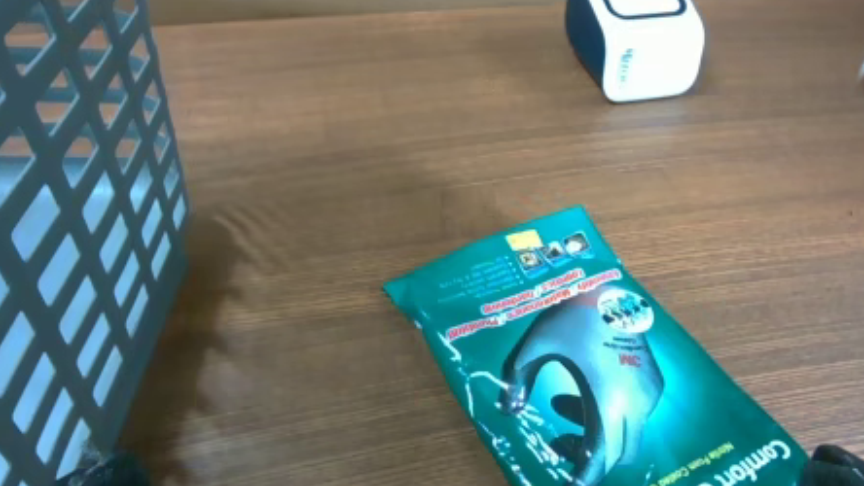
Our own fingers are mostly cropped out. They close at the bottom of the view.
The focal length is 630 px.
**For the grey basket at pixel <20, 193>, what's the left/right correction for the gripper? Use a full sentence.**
I need to move sideways to line up with the grey basket at pixel <20, 193>, and the move is 5.6 in left.

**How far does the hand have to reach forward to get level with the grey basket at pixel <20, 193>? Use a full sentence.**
Ignoring sideways offset, the grey basket at pixel <20, 193> is ahead of the fingertips along the approach axis by 4.4 in.

